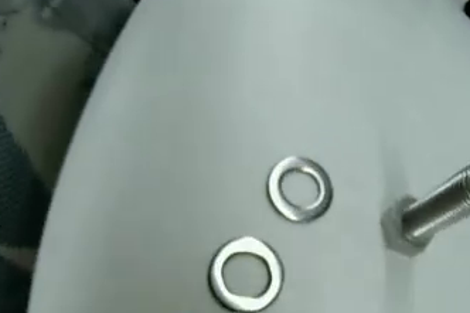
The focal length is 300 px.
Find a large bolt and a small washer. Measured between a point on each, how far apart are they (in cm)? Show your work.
Large bolt: at (411, 223), depth ≈ 12.6 cm
Small washer: at (244, 245), depth ≈ 14.0 cm
Offset in the image plane ≈ 8.4 cm
Depth offset = 14.0 − 12.6 = 1.4 cm
Total distance = √(offset in the image plane² + depth offset²) = √(8.4² + 1.4²) = 8.5 cm
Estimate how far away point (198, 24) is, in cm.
20.4
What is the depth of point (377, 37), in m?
0.207
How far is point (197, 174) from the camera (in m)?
0.155
